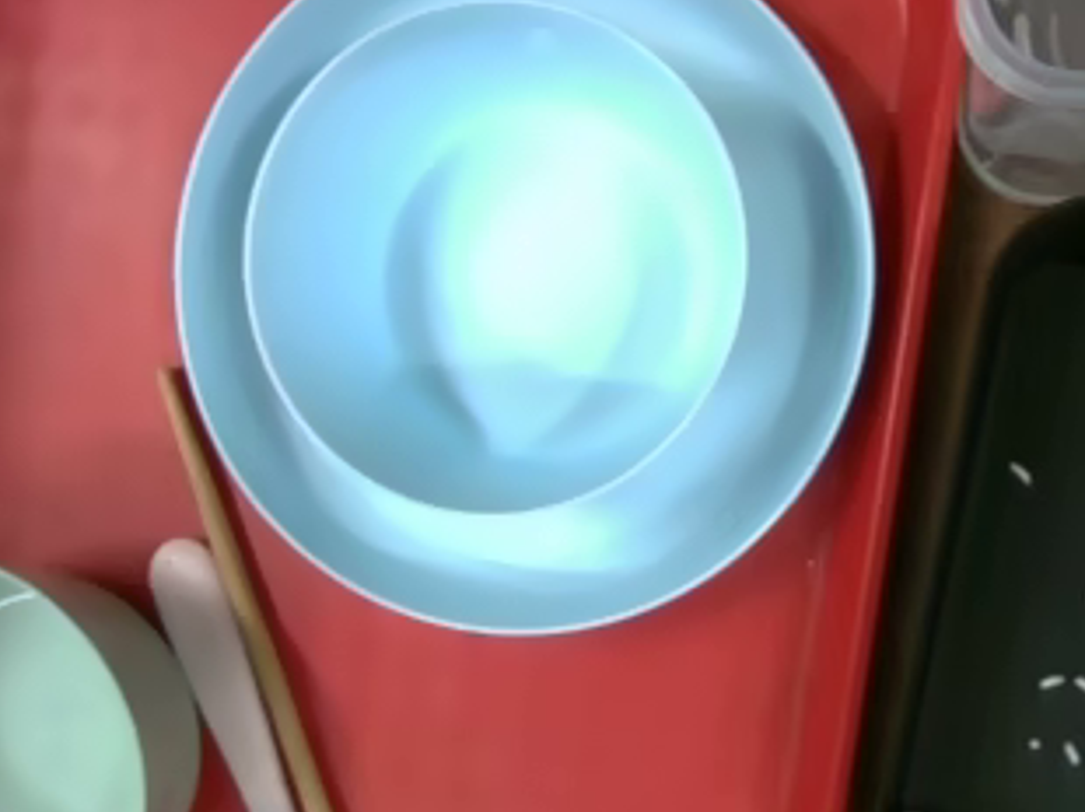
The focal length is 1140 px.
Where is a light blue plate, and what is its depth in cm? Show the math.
Position in the image: (799, 432)
Opposite edges: (176, 271), (873, 271)
Apparent span = 873 - 176 = 697 px
True span: about 18.5 cm
Depth = focal length * true span / apparent span = 1140 * 18.5 / 697 = 30.3 cm
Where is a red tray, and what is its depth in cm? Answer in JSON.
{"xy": [642, 747], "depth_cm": 31.4}
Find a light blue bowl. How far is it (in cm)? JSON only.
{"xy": [498, 250], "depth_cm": 30.8}
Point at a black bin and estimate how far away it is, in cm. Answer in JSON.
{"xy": [1065, 533], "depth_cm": 29.6}
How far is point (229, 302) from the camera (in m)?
0.31
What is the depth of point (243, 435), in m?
0.31
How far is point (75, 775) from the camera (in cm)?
33.6
